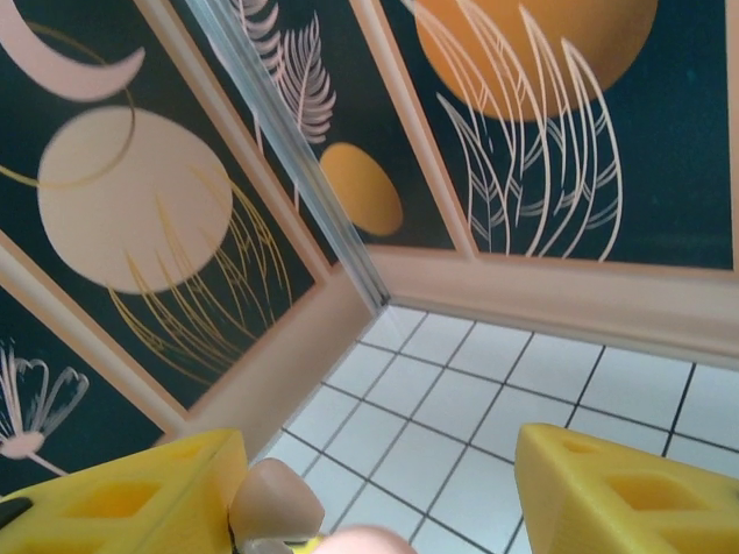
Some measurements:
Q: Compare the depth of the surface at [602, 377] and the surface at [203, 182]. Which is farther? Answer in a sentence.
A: Out of the surface at [602, 377] and the surface at [203, 182], the one further from the camera is the surface at [203, 182].
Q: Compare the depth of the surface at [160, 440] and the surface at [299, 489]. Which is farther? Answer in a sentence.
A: Out of the surface at [160, 440] and the surface at [299, 489], the one further from the camera is the surface at [160, 440].
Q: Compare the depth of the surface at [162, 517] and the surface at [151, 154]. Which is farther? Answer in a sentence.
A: Out of the surface at [162, 517] and the surface at [151, 154], the one further from the camera is the surface at [151, 154].
